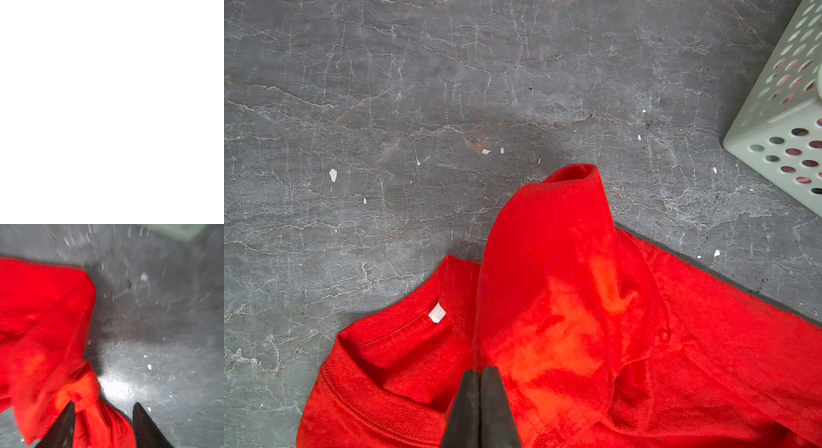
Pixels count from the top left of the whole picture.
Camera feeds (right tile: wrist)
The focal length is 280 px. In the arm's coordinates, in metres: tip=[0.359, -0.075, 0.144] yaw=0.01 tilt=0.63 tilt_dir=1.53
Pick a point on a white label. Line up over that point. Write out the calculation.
White label: at (437, 313)
Going straight down, the gripper lands at: (472, 330)
Gap right in the image ≈ -0.028 m
Gap up in the image ≈ 0.011 m
Image right, in the arm's axes = (cos(yaw), sin(yaw)) = (cos(0.01), sin(0.01)) = (1.000, 0.010)
Image up, in the arm's axes = (-sin(yaw), cos(yaw)) = (-0.010, 1.000)
Move = gap right × image right + gap up × image up = -0.028 × (1.000, 0.010) + 0.011 × (-0.010, 1.000) = (-0.028, 0.011) m
Goal = tip + move = (0.359, -0.075) + (-0.028, 0.011) = (0.331, -0.064) m
Length of the move = √((-0.028)² + 0.011²) = 0.030 m
Lined up before the move (within 0.02 m)? 0.030 ≥ 0.02, so no
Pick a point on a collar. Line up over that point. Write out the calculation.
Collar: at (380, 403)
Going straight down, the gripper lands at: (472, 330)
Gap right in the image ≈ -0.067 m
Gap up in the image ≈ -0.048 m
Image right, in the arm's axes = (cos(yaw), sin(yaw)) = (cos(0.01), sin(0.01)) = (1.000, 0.010)
Image up, in the arm's axes = (-sin(yaw), cos(yaw)) = (-0.010, 1.000)
Move = gap right × image right + gap up × image up = -0.067 × (1.000, 0.010) + (-0.048) × (-0.010, 1.000) = (-0.067, -0.049) m
Goal = tip + move = (0.359, -0.075) + (-0.067, -0.049) = (0.292, -0.124) m
Length of the move = √((-0.067)² + (-0.049)²) = 0.083 m
Lined up before the move (within 0.02 m)? 0.083 ≥ 0.02, so no
